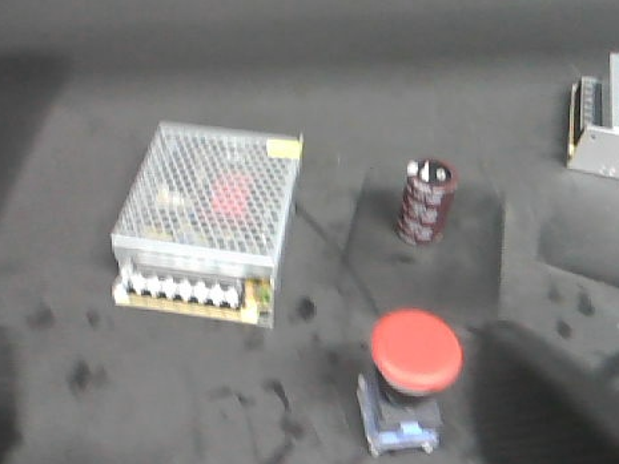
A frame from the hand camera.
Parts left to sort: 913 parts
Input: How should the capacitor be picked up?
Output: Grip it gently around its cylindrical sides and avoid touching or bridging the terminals on its end, since it could hold a charge.
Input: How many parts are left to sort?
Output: 913 parts
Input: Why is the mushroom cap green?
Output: The mushroom cap is actually red, not green.
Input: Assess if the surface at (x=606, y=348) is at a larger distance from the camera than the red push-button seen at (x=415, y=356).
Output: yes
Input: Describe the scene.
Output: Several electrical parts sit on a dark, scuffed surface. A metal power supply with a perforated cover is on the left, a dark red cylindrical capacitor stands to the right, and a red mushroom-cap push-button is in front. Part of another metal unit shows at the right edge.
